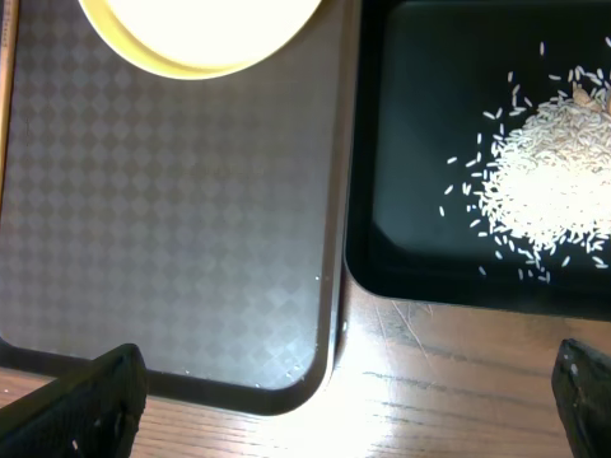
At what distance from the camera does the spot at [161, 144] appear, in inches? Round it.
12

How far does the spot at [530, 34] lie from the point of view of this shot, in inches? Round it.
9

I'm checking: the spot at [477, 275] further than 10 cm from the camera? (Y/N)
Y

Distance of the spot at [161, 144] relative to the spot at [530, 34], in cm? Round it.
25

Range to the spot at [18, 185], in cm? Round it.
33

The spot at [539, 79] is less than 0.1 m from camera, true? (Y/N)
N

